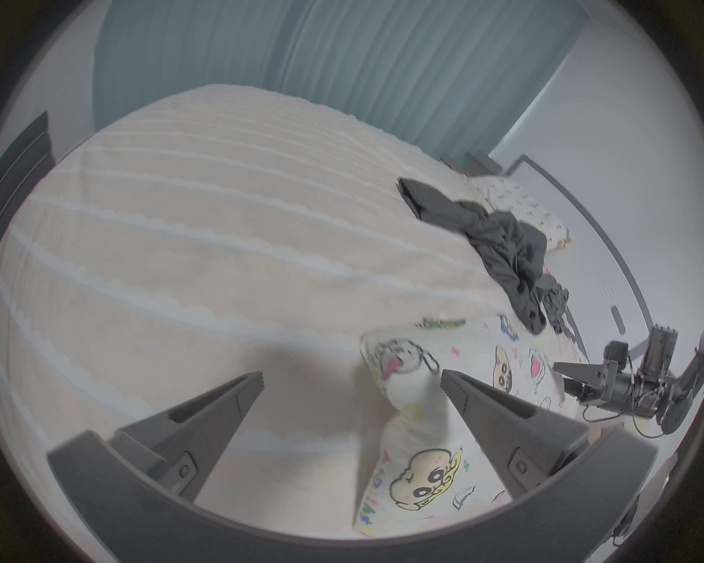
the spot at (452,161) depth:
132 cm
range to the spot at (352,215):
26 cm
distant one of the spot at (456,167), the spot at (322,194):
the spot at (456,167)
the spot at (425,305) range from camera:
22 cm
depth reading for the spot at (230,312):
12 cm
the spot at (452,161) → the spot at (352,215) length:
164 cm
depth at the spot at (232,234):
17 cm
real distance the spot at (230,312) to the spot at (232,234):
9 cm
